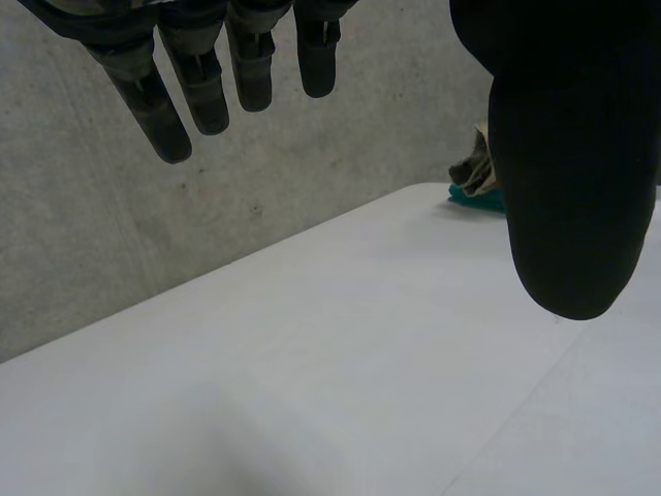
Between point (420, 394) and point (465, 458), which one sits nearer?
point (465, 458)

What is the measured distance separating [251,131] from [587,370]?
607mm

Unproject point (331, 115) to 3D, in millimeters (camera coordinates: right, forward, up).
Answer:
(-1, 814, 274)

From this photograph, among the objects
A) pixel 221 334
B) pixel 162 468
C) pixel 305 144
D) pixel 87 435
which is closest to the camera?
pixel 162 468

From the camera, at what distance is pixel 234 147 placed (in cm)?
69.7

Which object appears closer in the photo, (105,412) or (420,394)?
(420,394)

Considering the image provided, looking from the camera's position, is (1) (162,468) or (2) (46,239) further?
(2) (46,239)

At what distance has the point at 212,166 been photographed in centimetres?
67.7

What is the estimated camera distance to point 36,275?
54.7 centimetres

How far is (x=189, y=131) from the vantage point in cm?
64.2

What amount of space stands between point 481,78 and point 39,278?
3.654 feet

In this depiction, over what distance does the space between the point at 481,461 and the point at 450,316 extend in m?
0.17

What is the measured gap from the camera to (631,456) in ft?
0.77

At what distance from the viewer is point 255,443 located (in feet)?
0.99

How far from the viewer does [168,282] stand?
66.2 centimetres

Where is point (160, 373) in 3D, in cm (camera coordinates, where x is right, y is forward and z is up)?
(-17.9, 42.2, -12.8)

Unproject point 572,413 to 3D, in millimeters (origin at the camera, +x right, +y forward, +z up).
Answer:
(162, 270, -109)

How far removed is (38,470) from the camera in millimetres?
324

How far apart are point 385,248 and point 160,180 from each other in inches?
14.38

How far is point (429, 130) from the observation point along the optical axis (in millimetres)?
1006

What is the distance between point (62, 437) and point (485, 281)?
0.45 m

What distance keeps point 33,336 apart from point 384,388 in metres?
0.51

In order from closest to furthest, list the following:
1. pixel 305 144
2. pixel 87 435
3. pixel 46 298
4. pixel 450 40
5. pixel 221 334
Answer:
1. pixel 87 435
2. pixel 221 334
3. pixel 46 298
4. pixel 305 144
5. pixel 450 40
